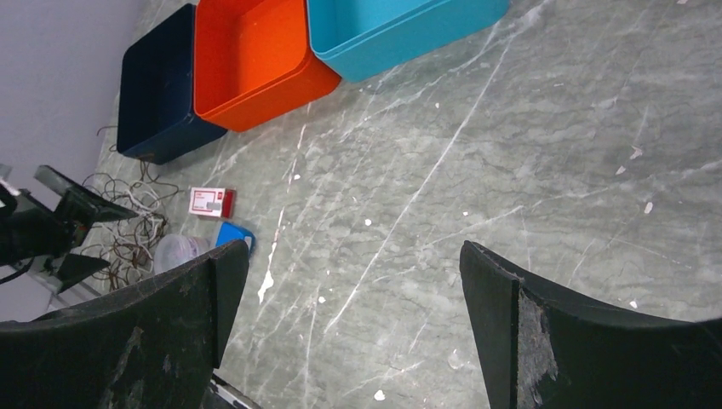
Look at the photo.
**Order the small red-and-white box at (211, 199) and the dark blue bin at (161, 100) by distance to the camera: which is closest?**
The small red-and-white box is nearer the lens.

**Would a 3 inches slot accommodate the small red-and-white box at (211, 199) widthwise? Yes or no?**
Yes

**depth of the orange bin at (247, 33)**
The depth is 20.5 inches.

